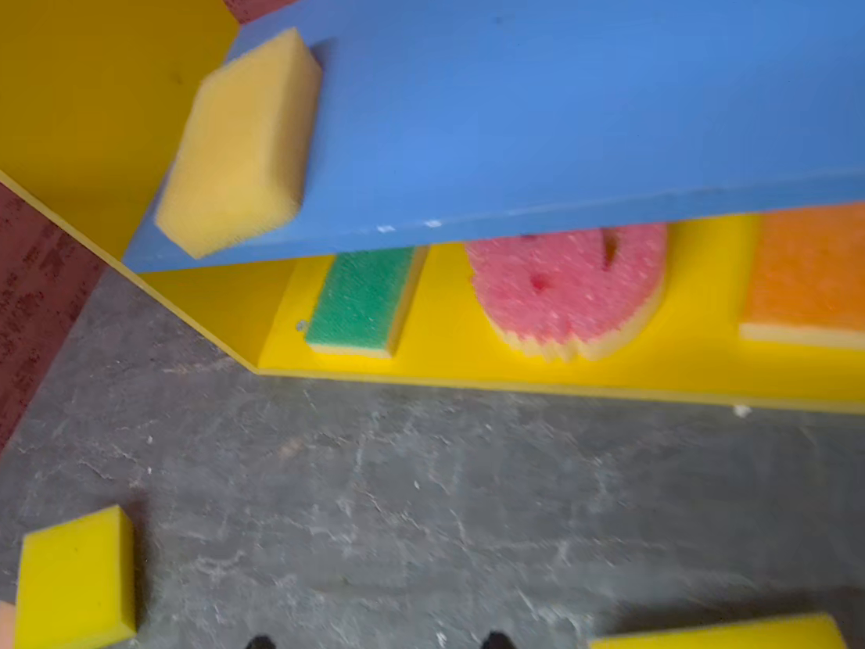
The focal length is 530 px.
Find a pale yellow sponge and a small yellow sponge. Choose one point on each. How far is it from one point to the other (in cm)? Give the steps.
Pale yellow sponge: at (234, 189), depth ≈ 24.3 cm
Small yellow sponge: at (77, 616), depth ≈ 35.4 cm
Offset across the image ≈ 26.9 cm
Depth offset = 35.4 - 24.3 = 11.1 cm
Total distance = sqrt(offset across the image^2 + depth offset^2) = sqrt(26.9^2 + 11.1^2) = 29.1 cm
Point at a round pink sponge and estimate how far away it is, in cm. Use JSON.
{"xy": [568, 290], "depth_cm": 26.8}
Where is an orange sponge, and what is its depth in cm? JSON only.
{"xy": [855, 270], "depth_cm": 22.7}
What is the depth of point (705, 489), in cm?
24.5
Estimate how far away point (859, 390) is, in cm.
22.4
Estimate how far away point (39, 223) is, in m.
0.653
